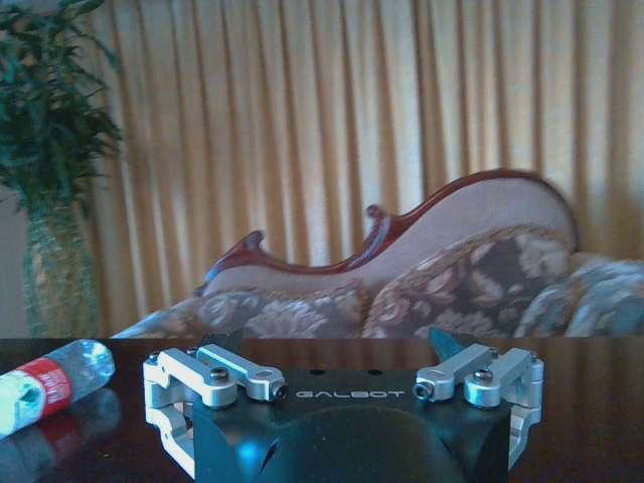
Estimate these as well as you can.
Operator: What distance separates point (127, 82) from the camera?
(a) 2.47 m (b) 4.23 m
Robot: a
Operator: What distance separates the bottle at (51, 382) from the camera?
(a) 0.43 m (b) 0.20 m (c) 0.92 m (d) 0.09 m
Robot: a
Operator: What distance separates point (62, 228) from the camera?
(a) 0.20 m (b) 1.95 m (c) 0.42 m (d) 0.90 m
Robot: b
Operator: What distance separates point (71, 133) from the camera?
(a) 3.98 m (b) 1.84 m (c) 18.55 m (d) 8.59 m
Robot: b
Operator: What distance separates point (273, 72) from the camera?
(a) 2.29 m (b) 1.05 m (c) 0.48 m
Robot: a
